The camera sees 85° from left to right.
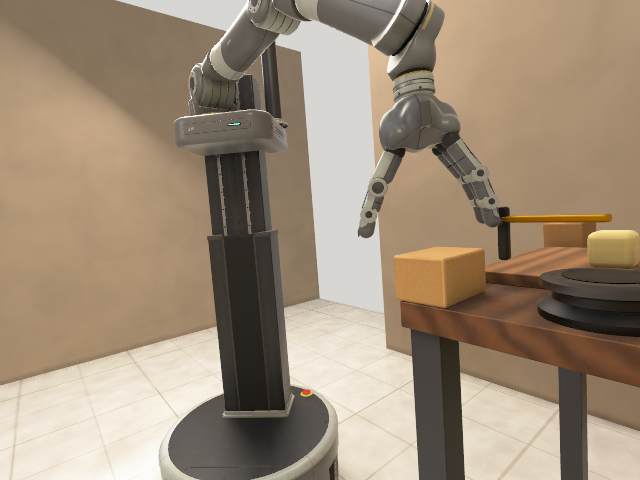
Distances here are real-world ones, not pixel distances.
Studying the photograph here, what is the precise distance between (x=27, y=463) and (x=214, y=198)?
143.9cm

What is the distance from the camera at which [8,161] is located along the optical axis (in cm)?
230.8

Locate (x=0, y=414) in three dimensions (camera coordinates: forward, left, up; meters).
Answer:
(1.926, 1.756, -0.959)

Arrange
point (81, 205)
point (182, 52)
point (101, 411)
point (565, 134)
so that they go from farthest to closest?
1. point (182, 52)
2. point (81, 205)
3. point (101, 411)
4. point (565, 134)

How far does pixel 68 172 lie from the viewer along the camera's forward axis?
2510 millimetres

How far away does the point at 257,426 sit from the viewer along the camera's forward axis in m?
1.197

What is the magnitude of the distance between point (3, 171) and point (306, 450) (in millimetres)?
2612

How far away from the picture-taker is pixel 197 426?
1224 mm

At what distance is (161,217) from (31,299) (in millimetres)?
1022

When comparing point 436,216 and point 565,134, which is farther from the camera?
point 436,216

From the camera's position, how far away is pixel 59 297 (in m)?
2.488

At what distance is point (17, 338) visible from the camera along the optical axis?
234.9 cm

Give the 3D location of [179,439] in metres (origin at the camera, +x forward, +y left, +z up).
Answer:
(1.158, 0.464, -0.659)

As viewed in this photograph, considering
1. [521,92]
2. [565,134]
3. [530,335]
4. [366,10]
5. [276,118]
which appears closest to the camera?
[530,335]

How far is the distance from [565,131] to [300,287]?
2814 millimetres

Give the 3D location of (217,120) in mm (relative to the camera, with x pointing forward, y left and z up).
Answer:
(975, 285, 332)

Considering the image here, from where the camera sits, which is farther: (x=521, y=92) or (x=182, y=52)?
(x=182, y=52)

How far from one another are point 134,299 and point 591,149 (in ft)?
9.971

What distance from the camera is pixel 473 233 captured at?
73.03 inches

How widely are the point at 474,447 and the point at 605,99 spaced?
1.466 metres

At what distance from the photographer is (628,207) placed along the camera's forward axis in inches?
53.56

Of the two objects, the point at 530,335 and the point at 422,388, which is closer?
the point at 530,335

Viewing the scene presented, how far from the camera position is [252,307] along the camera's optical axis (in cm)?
122.7
